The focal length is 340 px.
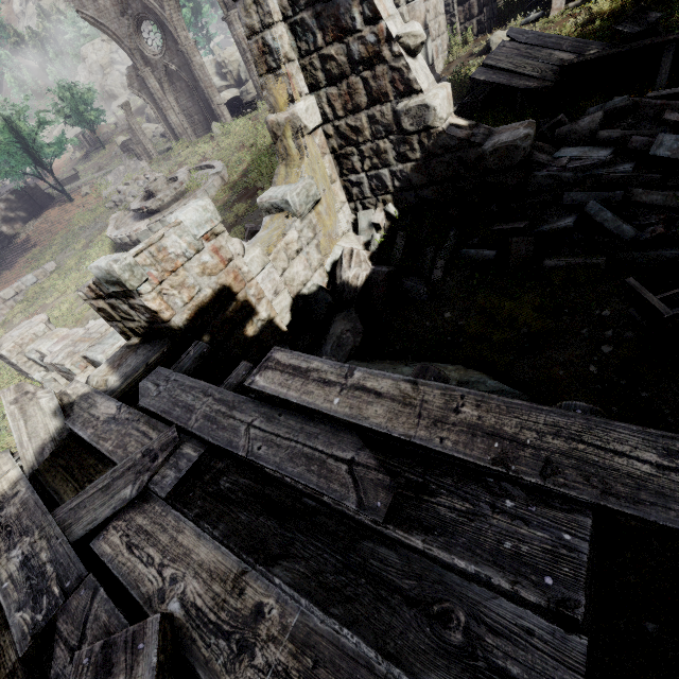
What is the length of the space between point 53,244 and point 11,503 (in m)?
27.0

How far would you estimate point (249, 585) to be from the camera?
1.49m

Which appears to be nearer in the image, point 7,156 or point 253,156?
point 253,156

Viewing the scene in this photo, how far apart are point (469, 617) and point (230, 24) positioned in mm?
27430

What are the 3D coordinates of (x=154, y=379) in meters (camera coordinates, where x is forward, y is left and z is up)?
(3.01, 1.64, -0.35)

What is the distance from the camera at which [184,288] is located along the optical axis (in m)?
3.64

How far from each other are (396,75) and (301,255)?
3.00 m

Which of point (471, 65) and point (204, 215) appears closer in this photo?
point (204, 215)

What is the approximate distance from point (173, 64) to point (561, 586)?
3091 cm

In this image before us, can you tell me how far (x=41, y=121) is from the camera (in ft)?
83.9

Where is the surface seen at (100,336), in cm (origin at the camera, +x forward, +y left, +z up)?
(768, 541, 6)

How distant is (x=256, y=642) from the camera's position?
4.34 ft

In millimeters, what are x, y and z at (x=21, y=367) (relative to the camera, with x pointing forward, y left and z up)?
(10109, 9462, -837)

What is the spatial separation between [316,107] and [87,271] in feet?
51.5

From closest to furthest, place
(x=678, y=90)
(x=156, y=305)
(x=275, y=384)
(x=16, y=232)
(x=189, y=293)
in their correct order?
(x=275, y=384) < (x=156, y=305) < (x=189, y=293) < (x=678, y=90) < (x=16, y=232)

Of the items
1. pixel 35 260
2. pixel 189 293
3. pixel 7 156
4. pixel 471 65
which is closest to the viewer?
pixel 189 293

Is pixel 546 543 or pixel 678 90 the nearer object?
pixel 546 543

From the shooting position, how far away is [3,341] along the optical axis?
402 inches

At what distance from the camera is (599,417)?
1.46 metres

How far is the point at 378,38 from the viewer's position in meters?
4.85

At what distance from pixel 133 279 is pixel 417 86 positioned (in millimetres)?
4843

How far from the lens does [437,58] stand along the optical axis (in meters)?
11.1

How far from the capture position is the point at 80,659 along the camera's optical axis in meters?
1.34
